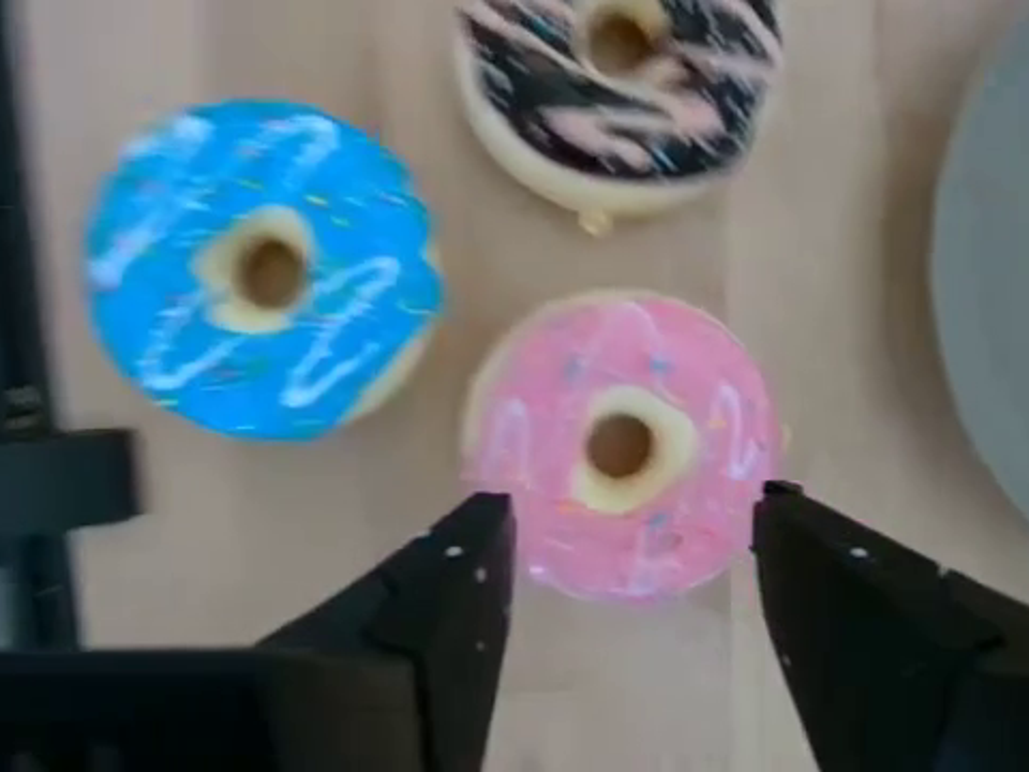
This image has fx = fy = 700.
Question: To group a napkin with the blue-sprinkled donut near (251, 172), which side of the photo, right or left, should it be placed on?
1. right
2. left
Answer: 2

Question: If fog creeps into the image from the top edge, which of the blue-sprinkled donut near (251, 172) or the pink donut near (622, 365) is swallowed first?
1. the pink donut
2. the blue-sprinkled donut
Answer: 2

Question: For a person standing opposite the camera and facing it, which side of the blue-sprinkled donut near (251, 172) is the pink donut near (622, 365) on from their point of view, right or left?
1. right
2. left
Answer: 2

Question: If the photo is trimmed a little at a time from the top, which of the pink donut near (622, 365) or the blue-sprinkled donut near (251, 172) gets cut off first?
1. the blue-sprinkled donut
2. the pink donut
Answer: 1

